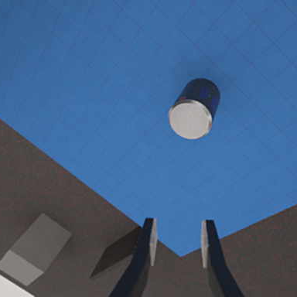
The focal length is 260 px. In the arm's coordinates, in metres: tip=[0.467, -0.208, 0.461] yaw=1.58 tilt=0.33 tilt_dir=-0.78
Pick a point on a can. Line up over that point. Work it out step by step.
Can: at (195, 109)
Going straight down, the gripper lands at: (239, 45)
Gap right in the image ≈ -0.049 m
Gap up in the image ≈ -0.075 m
Image right, in the arm's axes = (cos(yaw), sin(yaw)) = (cos(1.58), sin(1.58)) = (-0.009, 1.000)
Image up, in the arm's axes = (-sin(yaw), cos(yaw)) = (-1.000, -0.009)
Move = gap right · image right + gap up · image up = -0.049 · (-0.009, 1.000) + (-0.075) · (-1.000, -0.009) = (0.075, -0.048) m
Target = tip + move = (0.467, -0.208) + (0.075, -0.048) = (0.542, -0.256) m
Length of the move = √(0.075² + (-0.048)²) = 0.089 m
Already lined up (within 0.02 m)? 0.089 ≥ 0.02, so no
